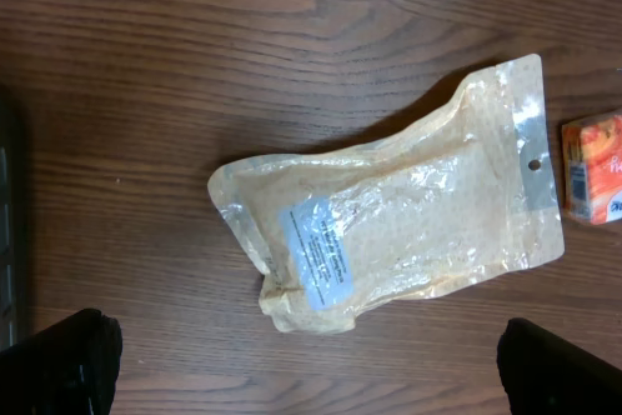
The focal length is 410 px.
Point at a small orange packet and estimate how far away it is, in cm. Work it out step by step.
Location: (607, 140)
Edge pixels: (607, 114), (611, 220)
Span in the image = √((611 - 607)² + (220 - 114)²) = 106 px
Real span ≈ 7.6 cm
Depth = focal length · real span / span in the image = 410 · 7.6 / 106 = 29.4 cm
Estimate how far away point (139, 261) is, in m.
0.287
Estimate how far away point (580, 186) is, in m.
0.295
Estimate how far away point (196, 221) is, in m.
0.285
